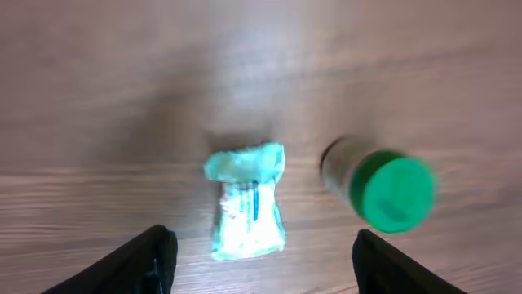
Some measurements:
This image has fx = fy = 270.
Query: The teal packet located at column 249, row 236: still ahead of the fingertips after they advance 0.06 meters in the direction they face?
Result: yes
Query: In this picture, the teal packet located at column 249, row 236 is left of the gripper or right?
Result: left
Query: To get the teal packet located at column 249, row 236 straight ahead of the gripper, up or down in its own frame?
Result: down
